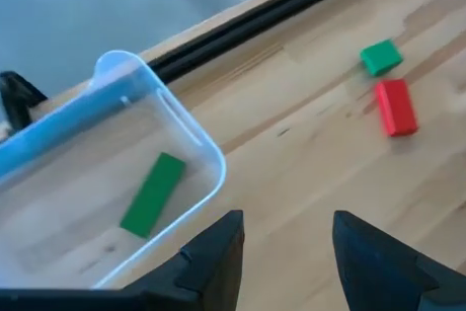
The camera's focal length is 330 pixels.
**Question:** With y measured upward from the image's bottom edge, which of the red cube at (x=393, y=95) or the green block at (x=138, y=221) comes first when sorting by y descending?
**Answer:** the red cube

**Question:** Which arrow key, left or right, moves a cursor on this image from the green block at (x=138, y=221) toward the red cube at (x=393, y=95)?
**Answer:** right

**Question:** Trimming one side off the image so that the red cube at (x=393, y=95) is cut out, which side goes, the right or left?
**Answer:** right

